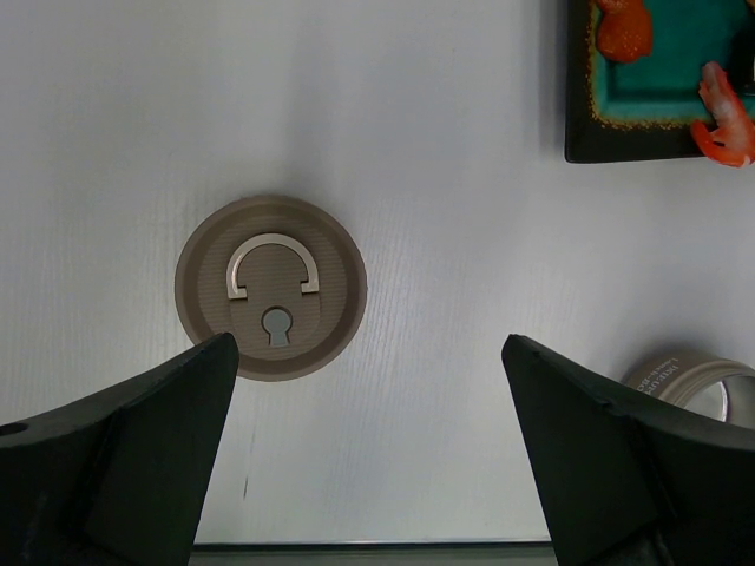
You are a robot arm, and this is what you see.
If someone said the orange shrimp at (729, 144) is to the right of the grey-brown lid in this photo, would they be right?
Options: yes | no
yes
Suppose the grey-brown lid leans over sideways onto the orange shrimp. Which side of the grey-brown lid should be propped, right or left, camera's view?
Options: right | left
right
